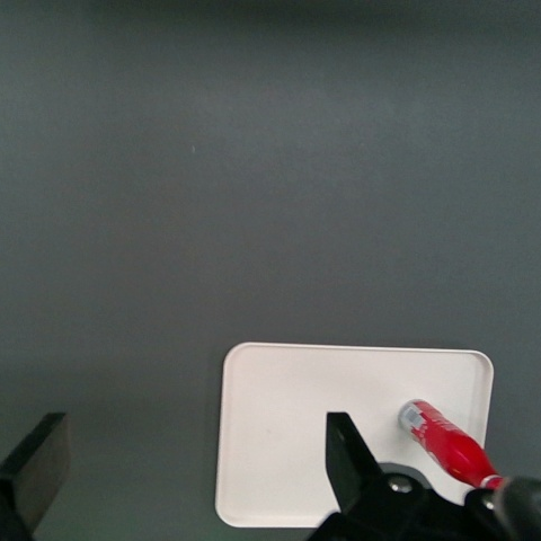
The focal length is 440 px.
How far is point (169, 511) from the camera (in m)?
0.599
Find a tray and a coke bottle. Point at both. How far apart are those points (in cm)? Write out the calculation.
Tray: pixel (307, 417), depth ≈ 60.0 cm
Coke bottle: pixel (443, 438), depth ≈ 50.9 cm
Offset in the image plane ≈ 14.4 cm
Depth offset = 60.0 - 50.9 = 9.1 cm
Total distance = √(offset in the image plane² + depth offset²) = √(14.4² + 9.1²) = 17.0 cm
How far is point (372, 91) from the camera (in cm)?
56.0
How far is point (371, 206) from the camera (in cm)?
57.5
